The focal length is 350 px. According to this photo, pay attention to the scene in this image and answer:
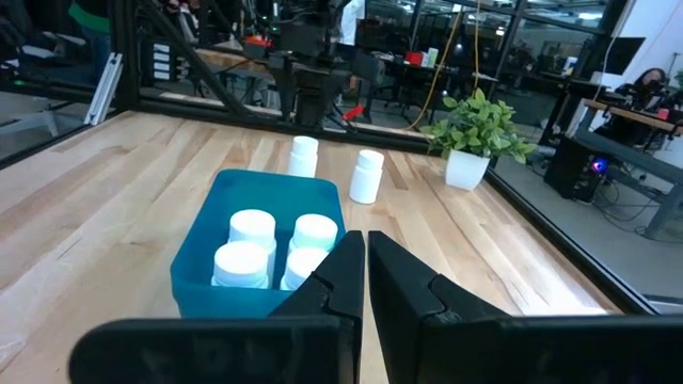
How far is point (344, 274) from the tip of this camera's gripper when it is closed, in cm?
3.5

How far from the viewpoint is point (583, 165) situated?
299.9 cm

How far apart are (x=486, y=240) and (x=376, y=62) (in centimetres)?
28.3

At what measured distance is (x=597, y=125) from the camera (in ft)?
10.906

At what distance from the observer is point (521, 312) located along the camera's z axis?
1.140 ft

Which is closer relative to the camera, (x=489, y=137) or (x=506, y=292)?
(x=506, y=292)

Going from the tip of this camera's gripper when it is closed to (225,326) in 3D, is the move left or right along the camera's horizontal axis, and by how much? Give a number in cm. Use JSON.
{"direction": "left", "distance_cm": 2.2}

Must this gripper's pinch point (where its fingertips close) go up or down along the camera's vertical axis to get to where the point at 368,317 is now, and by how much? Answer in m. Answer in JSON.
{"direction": "down", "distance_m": 0.093}

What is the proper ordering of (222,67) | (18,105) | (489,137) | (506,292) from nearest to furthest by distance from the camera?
1. (506,292)
2. (489,137)
3. (222,67)
4. (18,105)

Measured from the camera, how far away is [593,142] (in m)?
3.067

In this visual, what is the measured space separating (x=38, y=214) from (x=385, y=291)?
413mm

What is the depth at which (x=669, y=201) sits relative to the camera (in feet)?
8.510

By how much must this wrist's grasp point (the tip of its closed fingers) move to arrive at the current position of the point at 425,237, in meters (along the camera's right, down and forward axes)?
(0.099, 0.041, 0.336)

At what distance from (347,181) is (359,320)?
0.500 metres

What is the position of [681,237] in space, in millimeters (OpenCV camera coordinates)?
(2760, 373, 2779)

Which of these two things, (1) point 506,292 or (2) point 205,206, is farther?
(1) point 506,292

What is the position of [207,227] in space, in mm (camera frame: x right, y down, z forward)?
(-116, 32, 305)

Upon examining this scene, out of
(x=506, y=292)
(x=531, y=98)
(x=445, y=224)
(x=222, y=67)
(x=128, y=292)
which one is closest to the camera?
(x=128, y=292)

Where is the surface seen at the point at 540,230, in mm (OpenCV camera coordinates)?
(300, 59, 515)

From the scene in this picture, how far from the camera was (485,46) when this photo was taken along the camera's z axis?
12.519ft

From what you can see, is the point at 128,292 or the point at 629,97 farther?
the point at 629,97

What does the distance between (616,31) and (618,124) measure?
1.117 meters

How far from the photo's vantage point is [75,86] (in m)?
0.693

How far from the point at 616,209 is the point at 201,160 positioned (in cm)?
367.5

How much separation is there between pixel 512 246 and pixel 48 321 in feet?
1.608

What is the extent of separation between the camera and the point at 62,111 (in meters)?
2.229

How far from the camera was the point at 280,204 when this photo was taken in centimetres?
38.5
